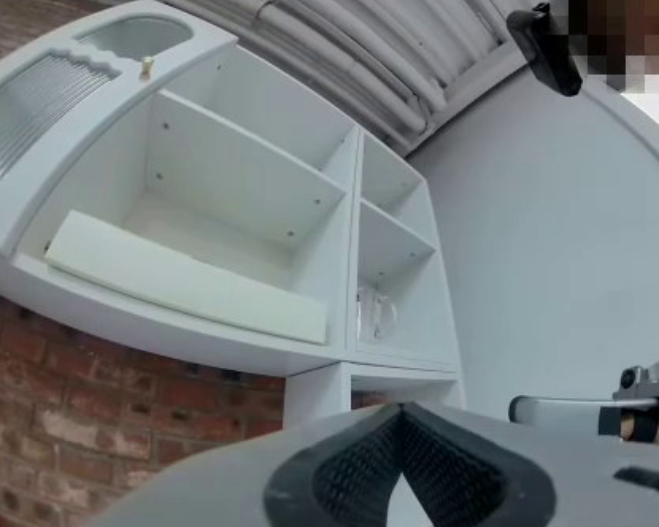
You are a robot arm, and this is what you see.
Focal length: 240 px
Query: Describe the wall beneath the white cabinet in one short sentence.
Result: The wall below the cabinet is made of reddish-brown brick.
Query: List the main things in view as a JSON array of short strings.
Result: ["white cabinet with shelves", "clear glass container", "brick wall", "ceiling pipes", "gripper"]
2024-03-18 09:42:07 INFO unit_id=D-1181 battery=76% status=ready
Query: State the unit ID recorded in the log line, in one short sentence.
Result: The unit ID is D-1181.
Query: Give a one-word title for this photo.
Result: Cabinet
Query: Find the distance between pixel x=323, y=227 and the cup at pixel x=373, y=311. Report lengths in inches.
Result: Approx. 12.8in
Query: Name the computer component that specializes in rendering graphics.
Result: The graphics processing unit (GPU)
